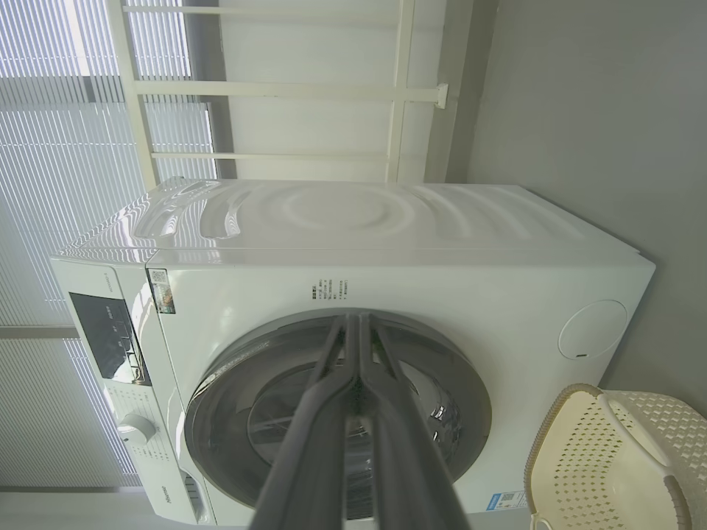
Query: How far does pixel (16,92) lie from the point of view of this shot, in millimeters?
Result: 1326 mm
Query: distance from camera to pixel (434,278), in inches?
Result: 19.1 in
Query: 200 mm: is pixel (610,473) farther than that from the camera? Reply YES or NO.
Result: YES
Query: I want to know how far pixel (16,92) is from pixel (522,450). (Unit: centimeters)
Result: 198.2 cm
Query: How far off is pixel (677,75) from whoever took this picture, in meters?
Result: 0.514 m
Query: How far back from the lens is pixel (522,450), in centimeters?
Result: 65.0 cm
